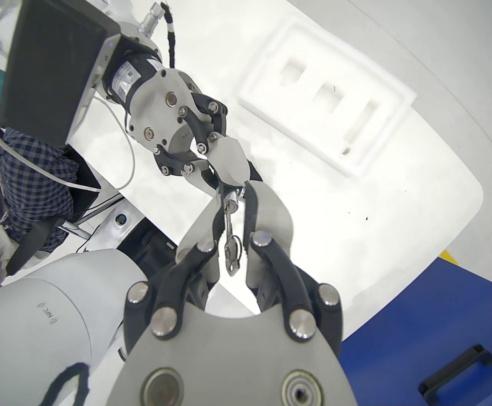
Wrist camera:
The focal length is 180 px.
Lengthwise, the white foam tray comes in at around 31.3 centimetres.
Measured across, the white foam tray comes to 21.6 centimetres.
